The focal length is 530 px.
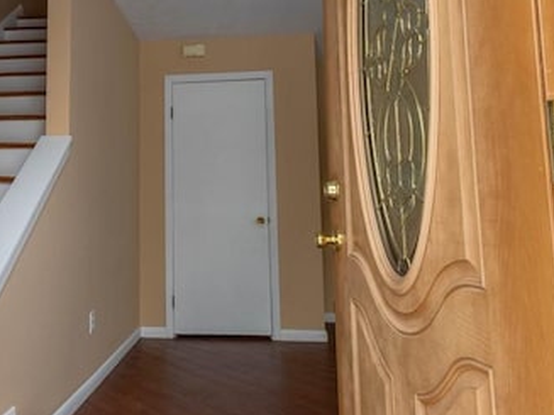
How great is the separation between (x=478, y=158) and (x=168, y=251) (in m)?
3.46

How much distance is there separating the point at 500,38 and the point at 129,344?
11.2ft

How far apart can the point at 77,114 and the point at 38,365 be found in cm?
118

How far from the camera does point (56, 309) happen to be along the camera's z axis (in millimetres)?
2292

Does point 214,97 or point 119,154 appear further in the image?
point 214,97

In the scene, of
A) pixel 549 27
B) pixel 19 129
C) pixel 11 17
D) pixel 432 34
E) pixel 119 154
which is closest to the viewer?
pixel 549 27

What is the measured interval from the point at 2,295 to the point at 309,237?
266cm

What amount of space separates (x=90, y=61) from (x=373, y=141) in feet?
6.68

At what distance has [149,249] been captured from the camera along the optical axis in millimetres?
4089

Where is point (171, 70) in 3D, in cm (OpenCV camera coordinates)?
(-84, -110, 409)

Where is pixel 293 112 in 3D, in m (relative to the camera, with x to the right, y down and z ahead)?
(0.11, -0.75, 4.16)

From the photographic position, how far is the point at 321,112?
14.1 feet

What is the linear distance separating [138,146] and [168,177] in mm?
339

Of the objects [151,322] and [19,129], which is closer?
[19,129]

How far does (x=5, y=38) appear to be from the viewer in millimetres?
3772

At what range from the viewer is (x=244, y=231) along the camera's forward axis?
163 inches

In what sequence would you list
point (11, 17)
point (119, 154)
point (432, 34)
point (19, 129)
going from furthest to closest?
1. point (11, 17)
2. point (119, 154)
3. point (19, 129)
4. point (432, 34)

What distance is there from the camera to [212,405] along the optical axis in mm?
2730

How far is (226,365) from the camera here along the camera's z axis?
11.3ft

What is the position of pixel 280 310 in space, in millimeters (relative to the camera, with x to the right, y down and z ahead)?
(-2, 764, 4143)

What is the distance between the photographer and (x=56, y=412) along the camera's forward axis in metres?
2.32

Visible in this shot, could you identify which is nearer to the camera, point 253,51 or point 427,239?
point 427,239

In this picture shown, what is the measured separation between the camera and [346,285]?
142 centimetres
